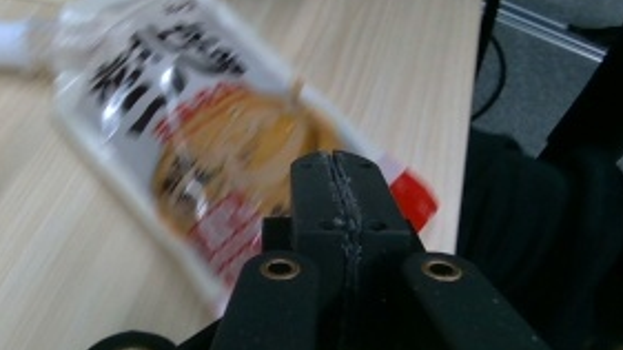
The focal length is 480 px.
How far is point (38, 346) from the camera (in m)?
0.148
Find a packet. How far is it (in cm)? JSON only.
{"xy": [189, 114], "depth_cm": 17.2}
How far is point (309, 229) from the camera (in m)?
0.077
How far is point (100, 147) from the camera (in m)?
0.175
